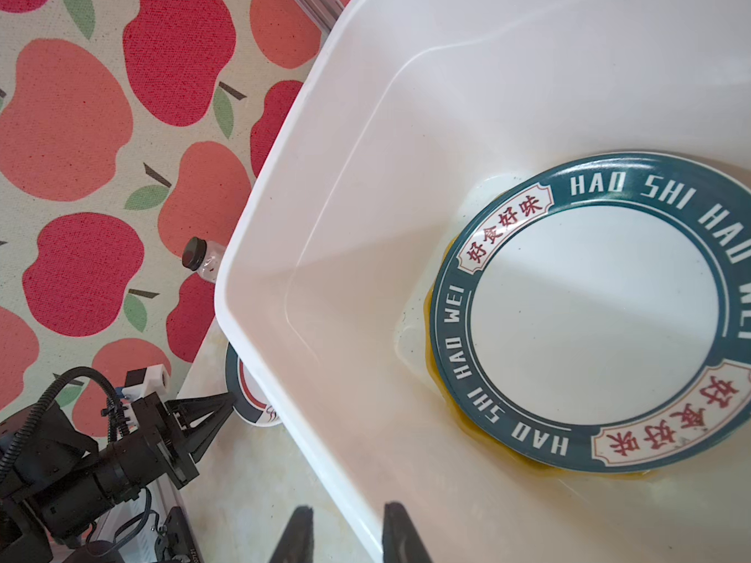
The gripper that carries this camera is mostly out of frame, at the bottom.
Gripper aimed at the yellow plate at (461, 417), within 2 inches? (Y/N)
N
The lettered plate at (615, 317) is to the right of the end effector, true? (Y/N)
Y
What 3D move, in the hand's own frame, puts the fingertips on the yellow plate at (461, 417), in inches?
right by 3.2 inches, down by 3.4 inches, forward by 5.6 inches
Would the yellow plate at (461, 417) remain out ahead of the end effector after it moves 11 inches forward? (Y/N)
N
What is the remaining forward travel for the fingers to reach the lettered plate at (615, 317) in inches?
5.2 inches
